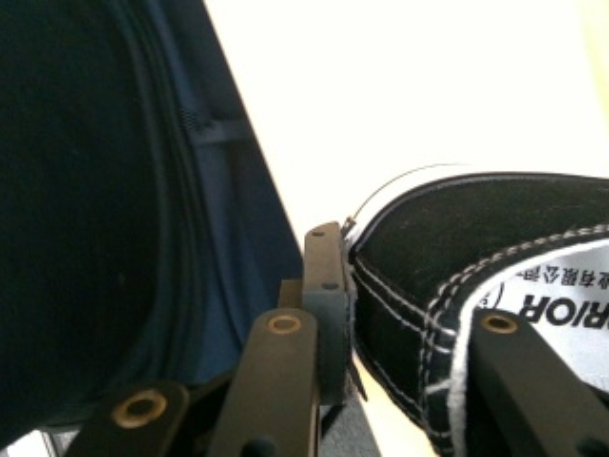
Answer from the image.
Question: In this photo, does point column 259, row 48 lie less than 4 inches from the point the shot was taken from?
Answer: nope

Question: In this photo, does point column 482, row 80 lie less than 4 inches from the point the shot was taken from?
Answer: nope

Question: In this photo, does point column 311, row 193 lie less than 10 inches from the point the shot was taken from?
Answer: yep

